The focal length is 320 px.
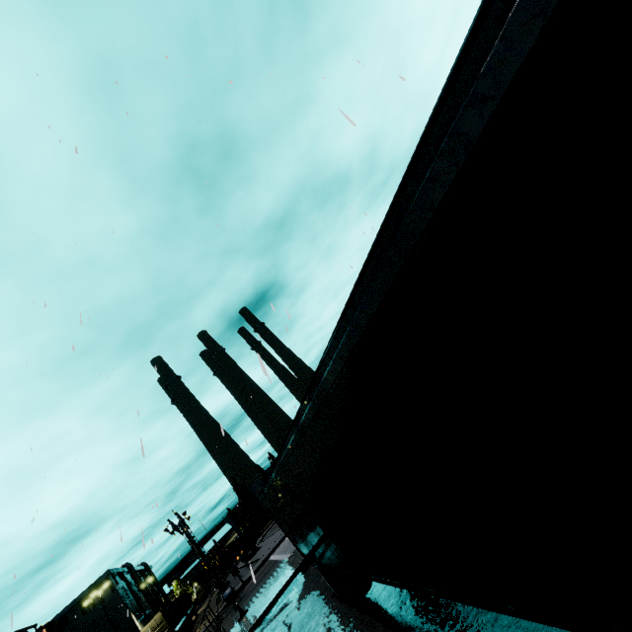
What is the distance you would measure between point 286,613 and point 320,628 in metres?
4.71

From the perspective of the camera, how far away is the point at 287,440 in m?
5.43

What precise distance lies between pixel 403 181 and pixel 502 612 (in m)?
4.08

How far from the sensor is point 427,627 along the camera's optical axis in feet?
19.1

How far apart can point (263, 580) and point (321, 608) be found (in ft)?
59.7

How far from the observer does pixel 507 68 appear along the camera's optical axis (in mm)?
1093

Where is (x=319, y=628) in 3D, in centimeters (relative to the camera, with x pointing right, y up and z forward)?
(11, -960, 971)

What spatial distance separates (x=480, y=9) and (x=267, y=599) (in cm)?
2241

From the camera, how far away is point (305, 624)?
1090 cm

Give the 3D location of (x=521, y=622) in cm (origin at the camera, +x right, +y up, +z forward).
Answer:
(284, -422, 435)

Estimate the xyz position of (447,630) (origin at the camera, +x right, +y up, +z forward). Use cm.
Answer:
(223, -533, 536)

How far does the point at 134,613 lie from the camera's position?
5525 centimetres

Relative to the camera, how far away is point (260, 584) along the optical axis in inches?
966

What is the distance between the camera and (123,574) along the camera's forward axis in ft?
202

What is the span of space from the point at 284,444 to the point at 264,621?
51.4ft

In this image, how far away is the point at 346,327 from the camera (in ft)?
8.51

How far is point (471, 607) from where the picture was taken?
530 cm
